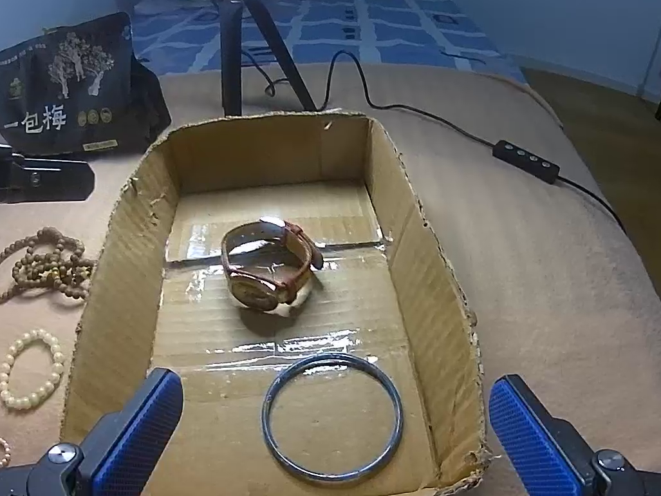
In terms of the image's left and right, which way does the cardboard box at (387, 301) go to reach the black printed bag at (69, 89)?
left

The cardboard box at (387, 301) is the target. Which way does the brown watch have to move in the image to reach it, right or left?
right

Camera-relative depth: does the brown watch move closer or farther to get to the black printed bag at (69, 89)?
farther

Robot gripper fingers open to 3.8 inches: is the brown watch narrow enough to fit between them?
Yes.

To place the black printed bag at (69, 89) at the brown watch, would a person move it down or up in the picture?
down

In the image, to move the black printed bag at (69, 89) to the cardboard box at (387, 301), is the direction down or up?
down

